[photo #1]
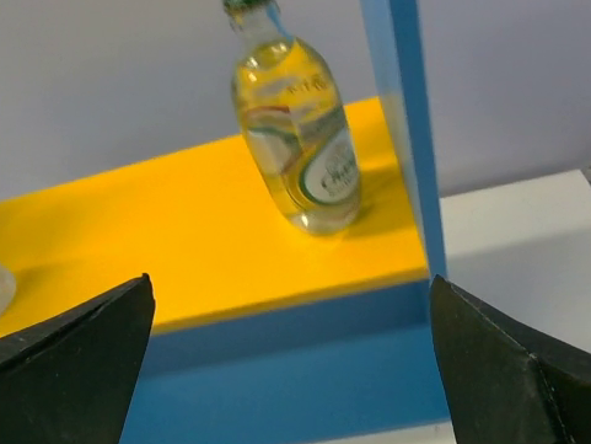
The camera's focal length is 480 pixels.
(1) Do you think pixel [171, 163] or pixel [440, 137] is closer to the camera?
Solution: Going with pixel [171, 163].
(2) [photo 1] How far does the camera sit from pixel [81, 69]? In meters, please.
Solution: I'd estimate 0.562 metres.
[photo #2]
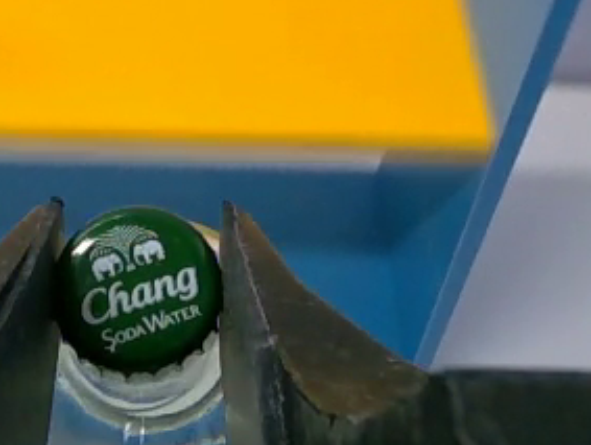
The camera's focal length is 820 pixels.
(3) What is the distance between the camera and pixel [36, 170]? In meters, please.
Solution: The depth is 0.702 metres.
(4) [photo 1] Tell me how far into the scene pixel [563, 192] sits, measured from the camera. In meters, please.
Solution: Pixel [563, 192] sits about 0.647 metres away.
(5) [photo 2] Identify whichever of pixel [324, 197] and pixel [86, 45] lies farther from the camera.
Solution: Pixel [324, 197] is deeper.
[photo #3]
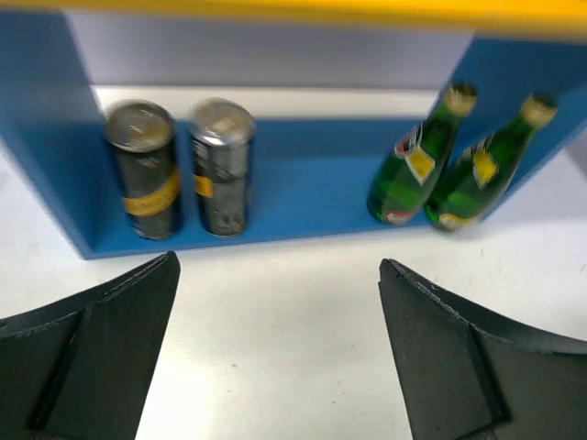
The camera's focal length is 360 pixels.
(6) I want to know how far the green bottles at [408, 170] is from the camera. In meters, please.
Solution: 0.375 metres or so.
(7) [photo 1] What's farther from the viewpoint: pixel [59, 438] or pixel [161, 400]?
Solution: Pixel [161, 400] is deeper.
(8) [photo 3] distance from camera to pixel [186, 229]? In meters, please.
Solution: Somewhere near 0.405 metres.
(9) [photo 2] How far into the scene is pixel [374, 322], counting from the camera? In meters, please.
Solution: Its depth is about 0.640 metres.
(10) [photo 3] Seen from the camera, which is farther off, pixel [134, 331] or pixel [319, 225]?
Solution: The farther one is pixel [319, 225].
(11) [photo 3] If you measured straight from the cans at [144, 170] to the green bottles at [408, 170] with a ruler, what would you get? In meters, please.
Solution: Around 0.256 metres.
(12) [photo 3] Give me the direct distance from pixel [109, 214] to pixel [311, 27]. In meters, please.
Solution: My estimate is 0.377 metres.
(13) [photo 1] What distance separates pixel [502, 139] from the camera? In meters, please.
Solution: About 0.639 metres.
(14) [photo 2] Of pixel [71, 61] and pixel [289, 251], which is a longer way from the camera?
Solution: I think pixel [289, 251].
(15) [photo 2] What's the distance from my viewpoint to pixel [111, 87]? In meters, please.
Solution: It's roughly 0.403 metres from the lens.
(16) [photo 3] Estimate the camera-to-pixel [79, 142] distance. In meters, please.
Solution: Pixel [79, 142] sits about 0.362 metres away.
